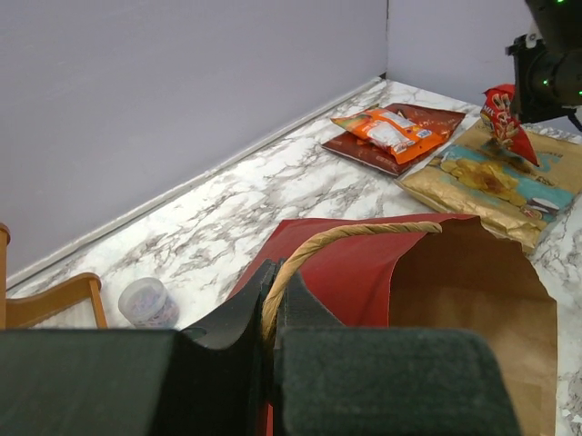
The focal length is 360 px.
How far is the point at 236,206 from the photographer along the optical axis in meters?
0.628

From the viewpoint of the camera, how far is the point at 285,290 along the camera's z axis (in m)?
0.106

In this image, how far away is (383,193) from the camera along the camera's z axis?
0.600 meters

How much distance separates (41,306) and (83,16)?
405mm

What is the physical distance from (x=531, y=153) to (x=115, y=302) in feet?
2.150

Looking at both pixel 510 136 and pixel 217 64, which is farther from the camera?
pixel 217 64

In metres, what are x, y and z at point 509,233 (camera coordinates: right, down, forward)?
(0.286, 0.015, 0.469)

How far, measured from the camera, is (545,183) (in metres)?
0.522

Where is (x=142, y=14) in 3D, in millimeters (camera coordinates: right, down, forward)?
(-227, -310, 526)

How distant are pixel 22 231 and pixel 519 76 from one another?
2.388 feet

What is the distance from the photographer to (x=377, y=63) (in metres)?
0.914

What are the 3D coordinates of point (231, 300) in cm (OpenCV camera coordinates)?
(-1.8, 2.2, 9.9)

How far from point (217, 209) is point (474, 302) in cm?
43.1

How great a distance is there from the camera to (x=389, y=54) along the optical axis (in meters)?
0.913

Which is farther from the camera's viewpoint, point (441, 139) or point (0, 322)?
point (441, 139)

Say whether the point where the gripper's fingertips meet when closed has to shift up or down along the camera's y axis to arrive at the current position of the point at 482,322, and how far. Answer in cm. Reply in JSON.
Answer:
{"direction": "down", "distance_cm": 8.0}

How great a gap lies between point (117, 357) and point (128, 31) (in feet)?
2.034

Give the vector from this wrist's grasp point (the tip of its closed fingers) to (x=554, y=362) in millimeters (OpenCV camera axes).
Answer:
(235, 105, 160)

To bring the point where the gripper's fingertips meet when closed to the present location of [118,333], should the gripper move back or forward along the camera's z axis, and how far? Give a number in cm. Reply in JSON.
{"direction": "back", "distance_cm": 11.6}

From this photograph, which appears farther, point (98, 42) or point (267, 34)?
point (267, 34)

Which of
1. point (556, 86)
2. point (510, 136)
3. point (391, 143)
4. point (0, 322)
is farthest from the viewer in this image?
point (391, 143)

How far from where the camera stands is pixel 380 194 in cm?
59.9

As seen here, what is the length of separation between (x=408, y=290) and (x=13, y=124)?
0.562m

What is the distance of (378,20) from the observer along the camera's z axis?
0.846m

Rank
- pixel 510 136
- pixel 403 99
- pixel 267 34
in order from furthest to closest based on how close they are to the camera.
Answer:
pixel 403 99 → pixel 267 34 → pixel 510 136

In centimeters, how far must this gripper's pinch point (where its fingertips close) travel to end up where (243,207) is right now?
48.4

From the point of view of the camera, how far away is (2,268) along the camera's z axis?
0.370 m
